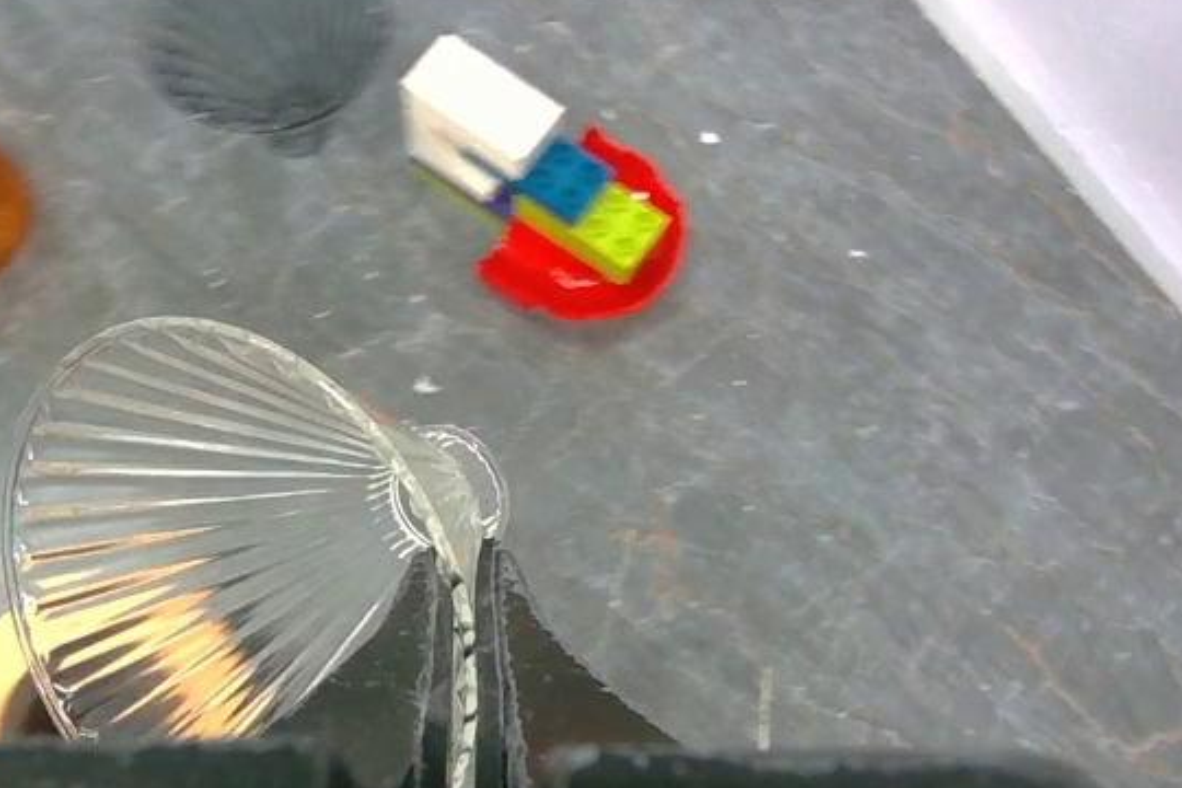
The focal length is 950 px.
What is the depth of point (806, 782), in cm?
3.4
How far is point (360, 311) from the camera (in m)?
0.475
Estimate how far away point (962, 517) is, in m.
0.458
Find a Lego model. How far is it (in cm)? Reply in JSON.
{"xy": [583, 202], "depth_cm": 42.9}
